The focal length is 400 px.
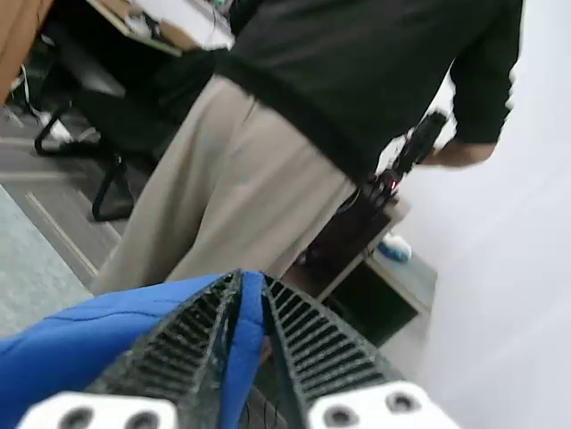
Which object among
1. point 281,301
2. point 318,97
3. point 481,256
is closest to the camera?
point 281,301

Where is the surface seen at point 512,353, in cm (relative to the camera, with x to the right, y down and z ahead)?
(70.7, 43.6, 123.8)

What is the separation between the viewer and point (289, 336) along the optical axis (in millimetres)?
99

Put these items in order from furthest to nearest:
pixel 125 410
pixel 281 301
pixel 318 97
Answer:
pixel 318 97 > pixel 281 301 > pixel 125 410

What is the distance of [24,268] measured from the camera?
1.560 feet

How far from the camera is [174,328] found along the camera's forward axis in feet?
0.321

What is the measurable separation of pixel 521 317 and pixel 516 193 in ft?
1.337

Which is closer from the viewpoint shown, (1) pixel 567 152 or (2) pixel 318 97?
(2) pixel 318 97

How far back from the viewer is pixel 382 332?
50.11 inches

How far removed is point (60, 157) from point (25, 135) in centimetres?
15.8

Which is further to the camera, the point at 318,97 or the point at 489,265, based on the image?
the point at 489,265

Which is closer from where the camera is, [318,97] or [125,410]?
[125,410]

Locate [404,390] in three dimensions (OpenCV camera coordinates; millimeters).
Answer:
(24, 34, 78)

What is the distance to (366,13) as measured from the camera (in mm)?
558

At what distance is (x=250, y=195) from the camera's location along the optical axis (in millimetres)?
610

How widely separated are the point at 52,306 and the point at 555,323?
4.308 ft

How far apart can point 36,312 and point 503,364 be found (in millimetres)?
1293

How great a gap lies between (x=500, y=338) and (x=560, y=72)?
92.5 centimetres

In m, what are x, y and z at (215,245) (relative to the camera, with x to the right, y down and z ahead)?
(-0.103, 0.056, 0.642)

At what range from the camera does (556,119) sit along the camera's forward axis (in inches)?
53.75

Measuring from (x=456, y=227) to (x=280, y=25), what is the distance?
1112 mm

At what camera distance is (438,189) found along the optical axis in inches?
59.76

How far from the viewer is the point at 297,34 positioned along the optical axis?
0.579m
